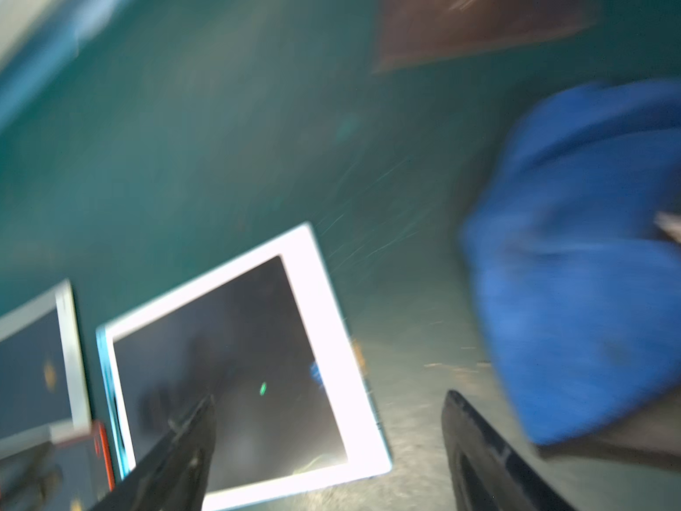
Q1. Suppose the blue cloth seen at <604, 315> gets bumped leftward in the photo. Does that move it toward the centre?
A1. yes

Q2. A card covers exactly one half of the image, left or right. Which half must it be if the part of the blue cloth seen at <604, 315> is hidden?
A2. right

